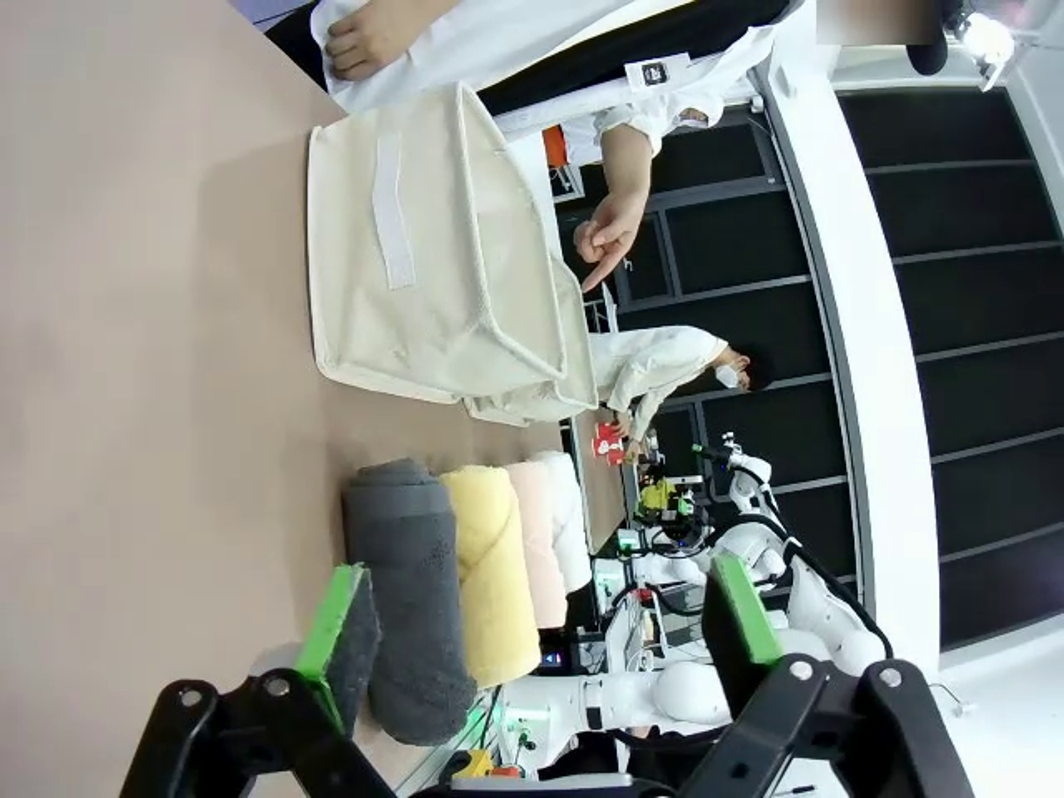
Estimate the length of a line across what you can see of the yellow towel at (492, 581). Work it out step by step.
Actual size ≈ 21.7 cm
Edge pixels: (477, 465), (506, 681)
Size in the image = √((506 - 477)² + (681 - 465)²) = 218 px
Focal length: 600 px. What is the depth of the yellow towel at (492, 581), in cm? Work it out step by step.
Depth = focal length × actual size / size in the image = 600 × 21.7 / 218 = 59.7 cm
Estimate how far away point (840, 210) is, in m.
3.978
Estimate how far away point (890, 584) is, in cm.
381.7
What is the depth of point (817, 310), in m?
4.240
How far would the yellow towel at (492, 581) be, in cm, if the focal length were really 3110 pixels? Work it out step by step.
Depth = focal length × actual size / size in the image = 3110 × 21.7 / 218 = 309.6 cm
